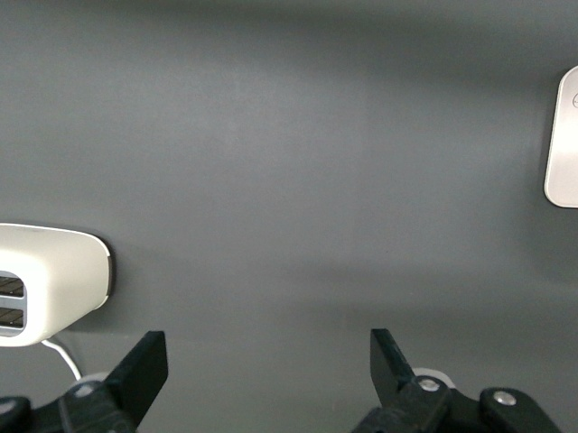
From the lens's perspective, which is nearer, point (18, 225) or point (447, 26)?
point (447, 26)

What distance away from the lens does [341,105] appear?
0.562 meters

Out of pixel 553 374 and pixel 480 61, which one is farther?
pixel 553 374

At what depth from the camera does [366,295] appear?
1.974 feet

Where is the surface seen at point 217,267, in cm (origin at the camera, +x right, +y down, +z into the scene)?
(-12.8, 8.1, 60.2)

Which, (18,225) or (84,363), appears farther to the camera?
(84,363)

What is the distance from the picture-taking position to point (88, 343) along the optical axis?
62.8 cm

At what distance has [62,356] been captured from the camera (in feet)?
2.071

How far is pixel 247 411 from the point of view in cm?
63.6

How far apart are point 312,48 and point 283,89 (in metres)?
0.078

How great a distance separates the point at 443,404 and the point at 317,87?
53.2 centimetres

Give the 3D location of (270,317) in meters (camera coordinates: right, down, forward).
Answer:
(-0.037, 0.169, 0.611)

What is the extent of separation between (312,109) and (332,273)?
0.275 meters

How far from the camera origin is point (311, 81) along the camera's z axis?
0.558 metres

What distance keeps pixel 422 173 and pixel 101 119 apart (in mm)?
536

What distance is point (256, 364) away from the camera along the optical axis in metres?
0.624

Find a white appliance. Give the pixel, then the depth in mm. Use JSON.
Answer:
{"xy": [50, 280], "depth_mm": 456}

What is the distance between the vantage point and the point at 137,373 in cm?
12.4
